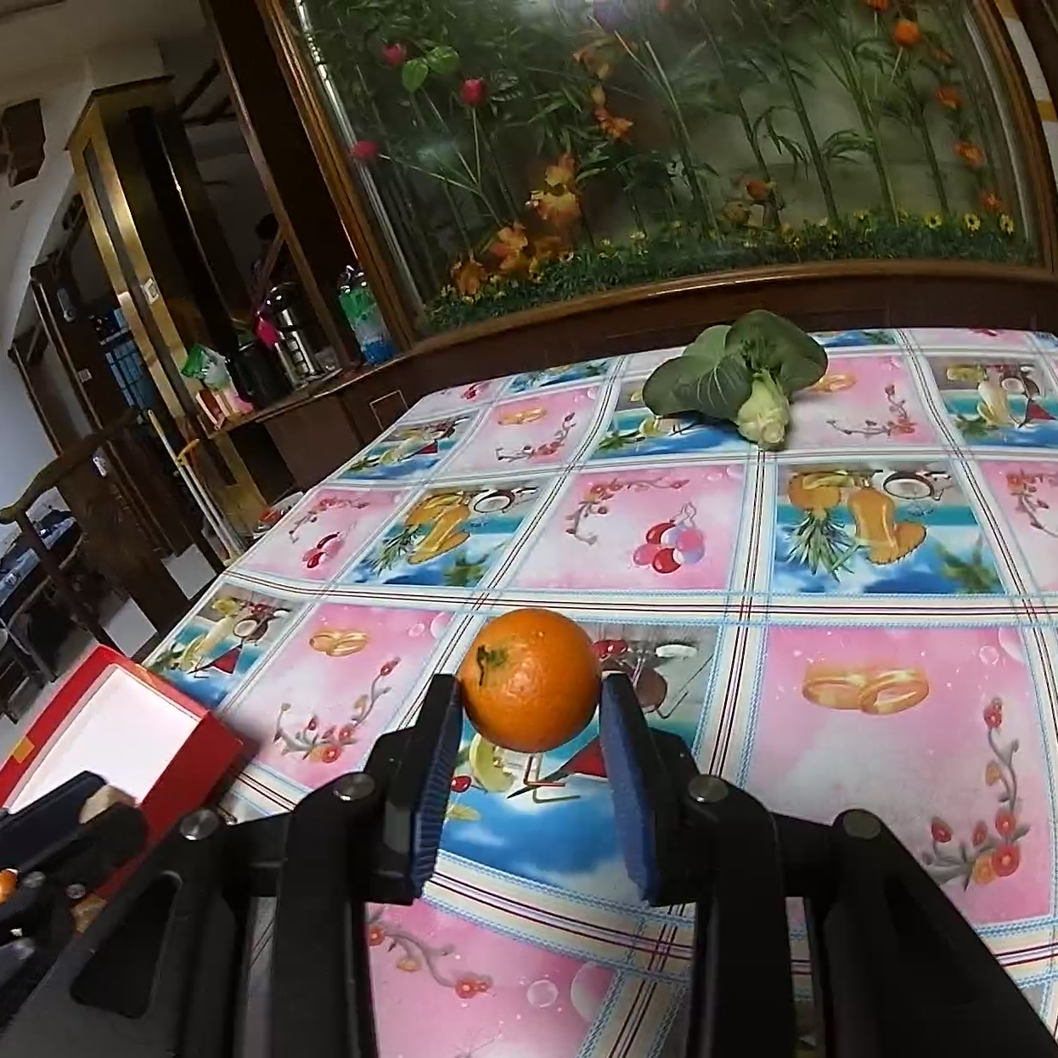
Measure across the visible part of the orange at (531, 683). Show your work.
True size ≈ 3.3 cm
Edge pixels: (512, 611), (549, 749)
Apparent size = sqrt((549 - 512)^2 + (749 - 611)^2) = 143 px
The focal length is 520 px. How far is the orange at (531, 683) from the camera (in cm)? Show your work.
Distance = focal length * true size / apparent size = 520 * 3.3 / 143 = 12.0 cm
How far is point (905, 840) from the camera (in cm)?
11.7
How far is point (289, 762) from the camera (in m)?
0.238
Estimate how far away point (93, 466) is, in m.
0.924
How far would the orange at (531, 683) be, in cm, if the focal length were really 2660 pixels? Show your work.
Distance = focal length * true size / apparent size = 2660 * 3.3 / 143 = 61.4 cm
